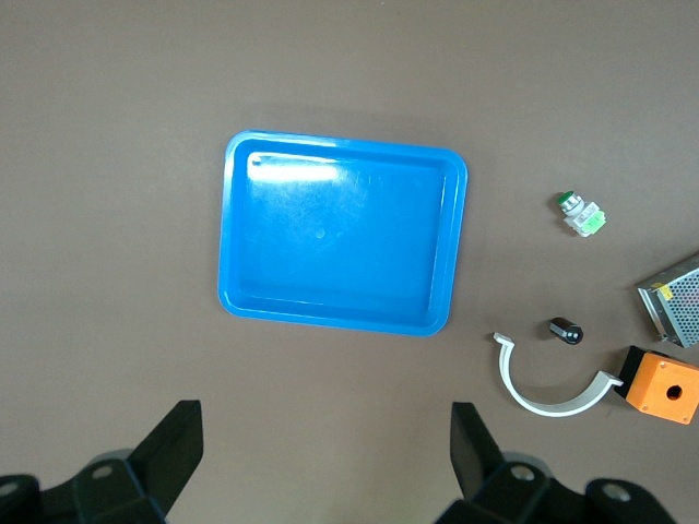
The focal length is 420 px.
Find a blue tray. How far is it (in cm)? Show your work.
Location: (341, 229)
Opposite edges: (222, 221), (456, 245)
Apparent size = sqrt((456 - 222)^2 + (245 - 221)^2) = 235 px
True size ≈ 33.0 cm
Depth = focal length * true size / apparent size = 420 * 33.0 / 235 = 59.0 cm
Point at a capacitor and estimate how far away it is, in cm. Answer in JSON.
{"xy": [566, 330], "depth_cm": 58.7}
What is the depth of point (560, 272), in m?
0.61
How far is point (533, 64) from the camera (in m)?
0.57
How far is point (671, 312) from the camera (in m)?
0.58
